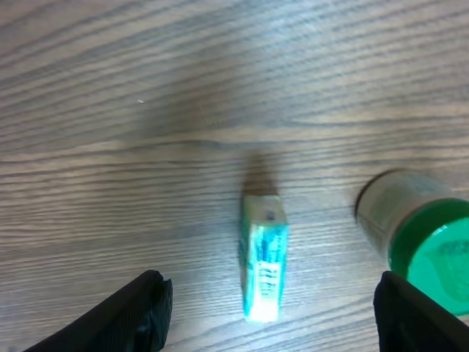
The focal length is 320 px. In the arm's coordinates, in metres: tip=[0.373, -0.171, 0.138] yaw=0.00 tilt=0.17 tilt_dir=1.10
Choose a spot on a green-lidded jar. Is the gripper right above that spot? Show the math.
Green-lidded jar: at (447, 245)
Spot straight below the gripper: (246, 162)
Gap right in the image ≈ 0.106 m
Gap up in the image ≈ -0.026 m
Image right, in the arm's axes = (cos(yaw), sin(yaw)) = (cos(0.00), sin(0.00)) = (1.000, 0.000)
Image up, in the arm's axes = (-sin(yaw), cos(yaw)) = (0.000, 1.000)
Move = gap right × image right + gap up × image up = 0.106 × (1.000, 0.000) + (-0.026) × (0.000, 1.000) = (0.106, -0.026) m
New position = tip + move = (0.373, -0.171) + (0.106, -0.026) = (0.479, -0.197) m
Length of the move = √(0.106² + (-0.026)²) = 0.109 m
Lined up (within 0.02 m)? 0.109 ≥ 0.02, so no
